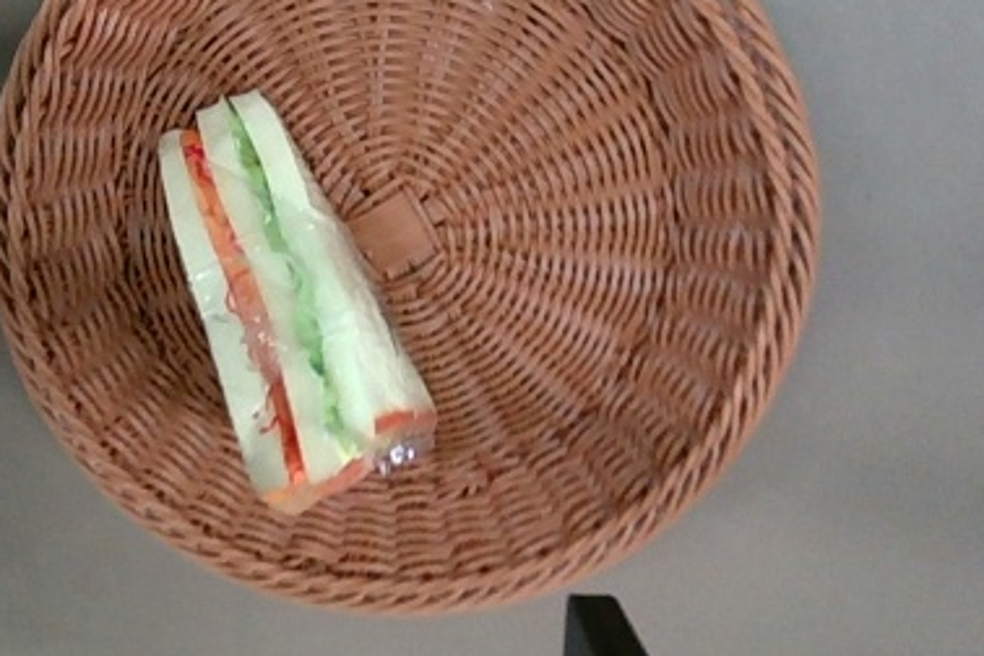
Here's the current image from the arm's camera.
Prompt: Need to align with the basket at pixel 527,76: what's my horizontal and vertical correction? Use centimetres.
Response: 7.8 cm to the right and 9.3 cm up to line up with the basket at pixel 527,76.

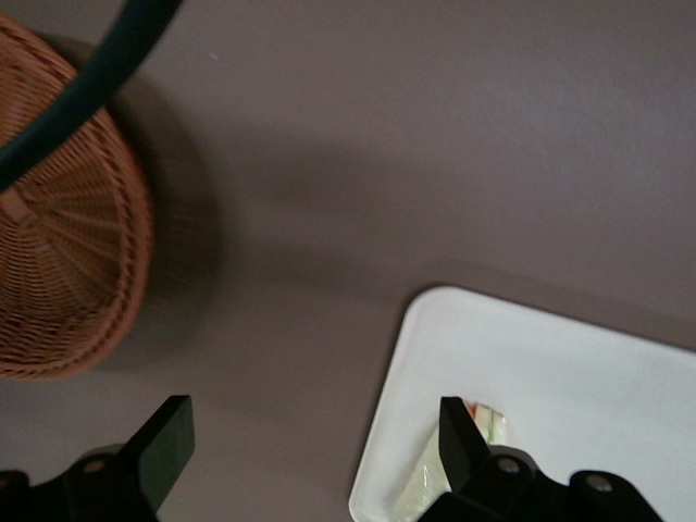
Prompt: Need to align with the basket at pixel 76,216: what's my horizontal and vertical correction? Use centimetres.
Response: 21.4 cm to the left and 6.2 cm up to line up with the basket at pixel 76,216.

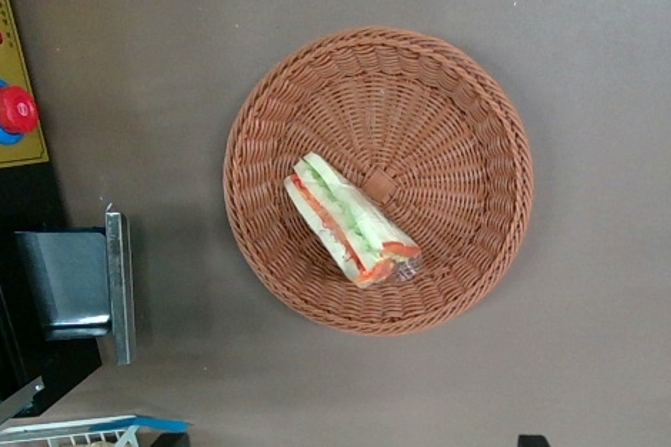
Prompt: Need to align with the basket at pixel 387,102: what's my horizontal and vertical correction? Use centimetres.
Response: 0.3 cm to the right and 14.6 cm up to line up with the basket at pixel 387,102.

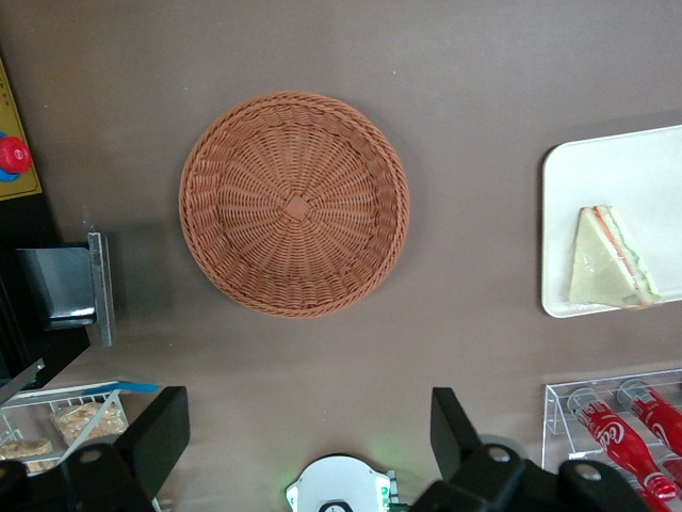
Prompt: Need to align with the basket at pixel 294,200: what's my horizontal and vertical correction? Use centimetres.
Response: 5.2 cm to the left and 6.8 cm up to line up with the basket at pixel 294,200.

